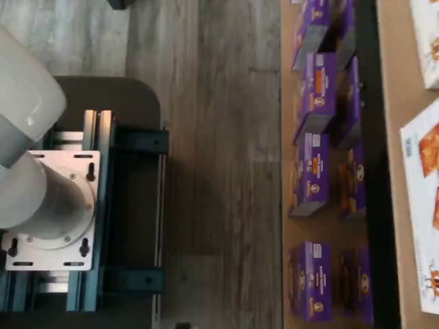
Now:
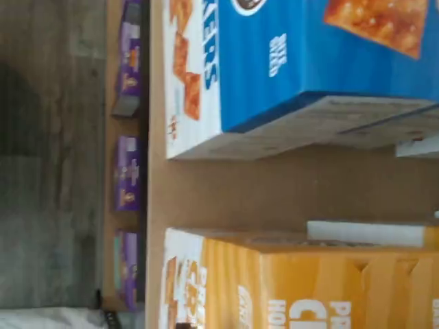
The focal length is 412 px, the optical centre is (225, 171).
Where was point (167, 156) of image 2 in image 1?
[422, 308]
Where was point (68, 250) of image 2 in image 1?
out of view
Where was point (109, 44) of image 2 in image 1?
[284, 149]
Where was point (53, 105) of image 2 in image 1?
[234, 207]
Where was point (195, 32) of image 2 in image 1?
out of view
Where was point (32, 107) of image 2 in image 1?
[216, 210]
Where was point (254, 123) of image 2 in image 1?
out of view
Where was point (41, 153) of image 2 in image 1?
[224, 252]
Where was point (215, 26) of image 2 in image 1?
out of view
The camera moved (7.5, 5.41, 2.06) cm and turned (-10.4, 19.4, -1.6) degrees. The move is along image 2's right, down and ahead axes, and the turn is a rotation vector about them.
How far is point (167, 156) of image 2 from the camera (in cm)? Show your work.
Same point in image 1: (422, 308)
Lens distortion: small
Without the rotation = (422, 308) rotated by (10.4, -19.4, 1.6) degrees = (262, 223)
Shift in x = 262 - 167 = 95 px
Pixels from centre = 262 - 225 = 37 px
Depth = (focal length * move right - pixels from centre * move ahead) / shift = (412 * 7.5 - 37 * 2.06) / 95 = (3090 - 76.22) / 95 = 3013.78 / 95 = 31.7 cm
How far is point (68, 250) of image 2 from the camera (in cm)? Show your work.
Same point in image 1: out of view, so can't triangulate
Depth ~ 96.3 cm
